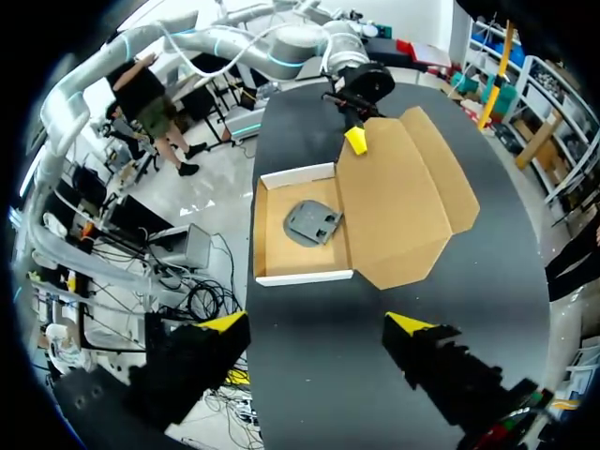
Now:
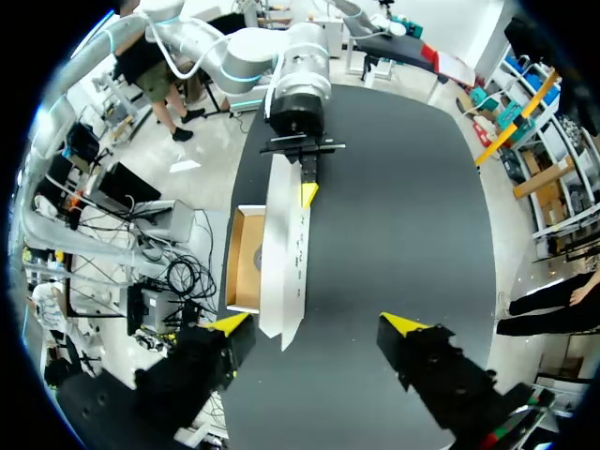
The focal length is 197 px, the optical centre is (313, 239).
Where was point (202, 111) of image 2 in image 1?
[204, 144]
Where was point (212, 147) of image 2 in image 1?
[218, 180]
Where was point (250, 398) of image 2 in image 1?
[296, 408]
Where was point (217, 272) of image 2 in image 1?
[242, 292]
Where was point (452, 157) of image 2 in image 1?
[451, 118]
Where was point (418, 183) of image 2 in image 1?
hidden
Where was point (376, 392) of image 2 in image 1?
hidden
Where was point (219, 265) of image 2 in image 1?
[243, 286]
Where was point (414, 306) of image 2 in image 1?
[466, 248]
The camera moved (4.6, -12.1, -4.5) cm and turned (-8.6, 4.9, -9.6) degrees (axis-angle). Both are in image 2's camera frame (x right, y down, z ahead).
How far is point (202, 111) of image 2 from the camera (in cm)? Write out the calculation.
In image 1: (204, 144)
Lens distortion: too large to triangulate
Depth: about 151.2 cm
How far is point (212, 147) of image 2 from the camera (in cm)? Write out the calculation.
In image 1: (218, 180)
Lens distortion: too large to triangulate
Depth: about 139.1 cm
